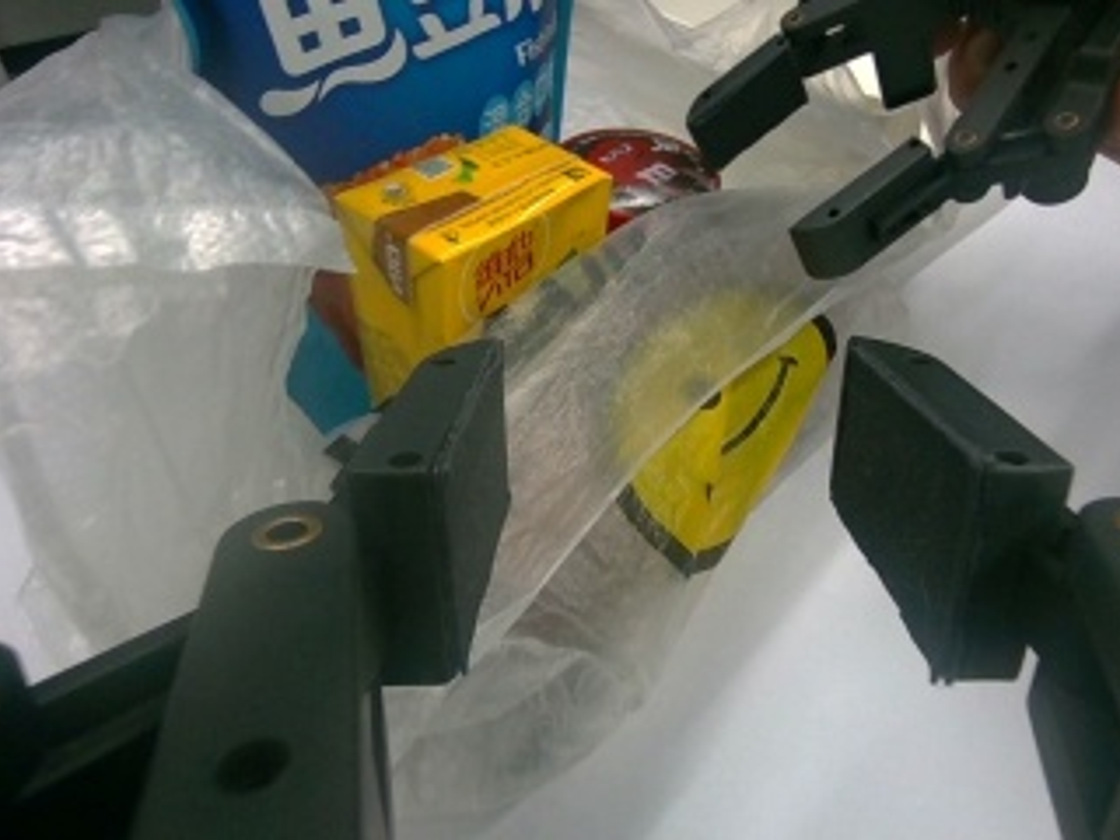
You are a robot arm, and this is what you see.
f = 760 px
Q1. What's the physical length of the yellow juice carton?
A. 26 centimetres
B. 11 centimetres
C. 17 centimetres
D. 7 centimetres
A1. D.

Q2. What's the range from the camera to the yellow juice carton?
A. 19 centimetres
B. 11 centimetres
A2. A.

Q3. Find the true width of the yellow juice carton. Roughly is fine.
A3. 4 centimetres.

